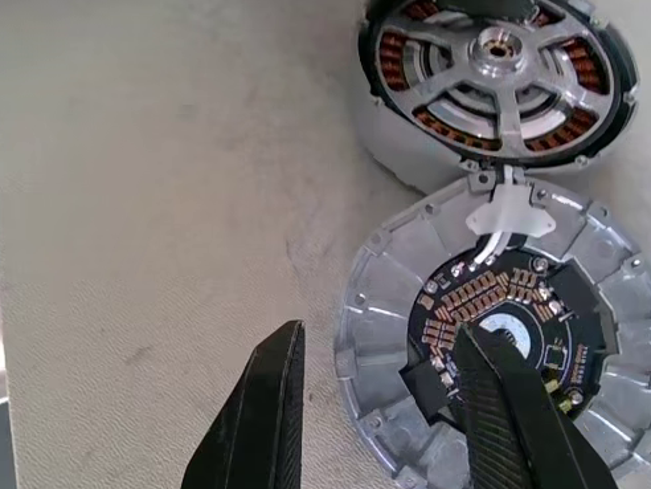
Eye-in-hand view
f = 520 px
Operator: Give me the depth of the lid at pixel 528,330. No need to be exact.
Robot: The z-distance from the camera to the lid at pixel 528,330 is 14 centimeters.
Operator: I need to know: is the spot at pixel 179,386 nearer the camera than the spot at pixel 242,408 is?
Robot: No.
Operator: Would you say the spot at pixel 119,367 sits under 6 centimeters away from the camera?
Robot: No.
Operator: Depth to the spot at pixel 617,123, please. No need to be exact.
Robot: The range from the camera to the spot at pixel 617,123 is 16 centimeters.
Operator: Report the depth value at the spot at pixel 135,331. No need to be exact.
Robot: Looking through the camera, the spot at pixel 135,331 is about 16 centimeters away.
Operator: If you measured from the camera, would the spot at pixel 110,477 or the spot at pixel 270,200 be closer?
Robot: Of the two, the spot at pixel 110,477 and the spot at pixel 270,200, the one nearest the camera is the spot at pixel 110,477.
